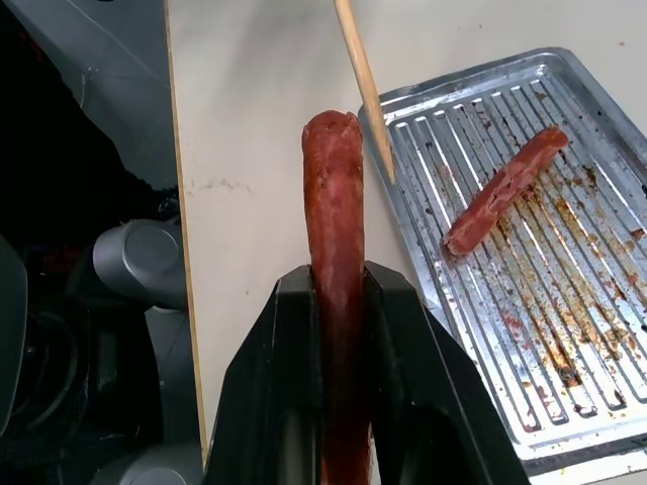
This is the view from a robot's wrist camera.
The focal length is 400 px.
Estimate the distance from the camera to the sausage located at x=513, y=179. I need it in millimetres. 205mm
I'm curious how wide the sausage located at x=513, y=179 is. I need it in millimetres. 15mm
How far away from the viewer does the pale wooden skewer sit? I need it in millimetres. 120mm
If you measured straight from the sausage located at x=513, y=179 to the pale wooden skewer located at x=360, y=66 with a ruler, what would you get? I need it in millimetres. 124mm
